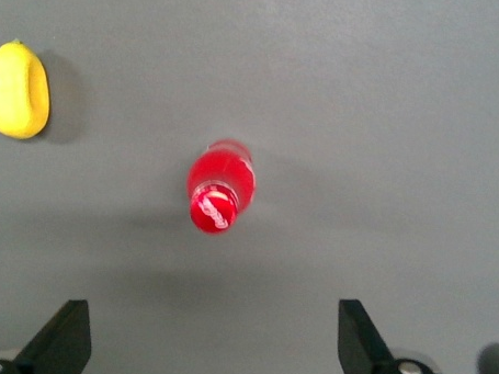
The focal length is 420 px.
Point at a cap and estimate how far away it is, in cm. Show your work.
Location: (214, 201)
Edges: (213, 184), (213, 233)
Size in the image = 233 - 184 = 49 px
True size ≈ 2.7 cm
Distance = focal length * true size / size in the image = 420 * 2.7 / 49 = 23.1 cm
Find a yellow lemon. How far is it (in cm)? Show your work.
Location: (14, 80)
Edges: (8, 43), (21, 138)
Size in the image = sqrt((21 - 8)^2 + (138 - 43)^2) = 96 px
True size ≈ 8.4 cm
Distance = focal length * true size / size in the image = 420 * 8.4 / 96 = 36.8 cm
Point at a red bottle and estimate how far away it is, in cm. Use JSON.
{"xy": [222, 176], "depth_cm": 26.3}
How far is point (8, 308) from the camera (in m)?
0.44
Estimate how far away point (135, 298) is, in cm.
43.8
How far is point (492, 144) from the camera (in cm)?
41.9
